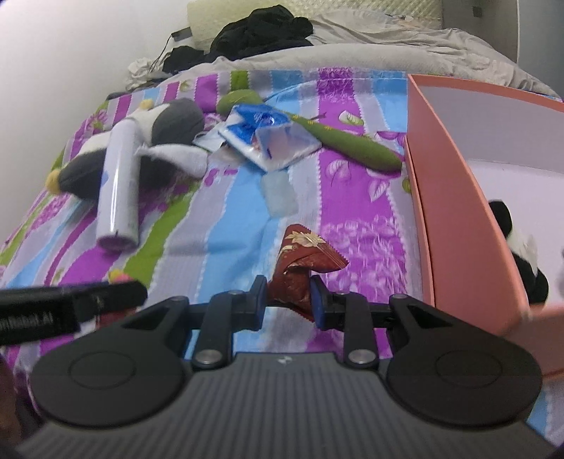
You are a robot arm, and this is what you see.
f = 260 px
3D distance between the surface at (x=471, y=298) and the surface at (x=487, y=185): 24.8 cm
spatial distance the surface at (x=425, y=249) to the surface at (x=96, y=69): 185.6 cm
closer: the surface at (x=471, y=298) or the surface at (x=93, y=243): the surface at (x=471, y=298)
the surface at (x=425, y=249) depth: 17.9 cm
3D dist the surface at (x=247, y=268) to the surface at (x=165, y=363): 18.1 cm
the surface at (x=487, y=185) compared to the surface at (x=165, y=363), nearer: the surface at (x=165, y=363)
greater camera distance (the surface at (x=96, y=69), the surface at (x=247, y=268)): the surface at (x=96, y=69)
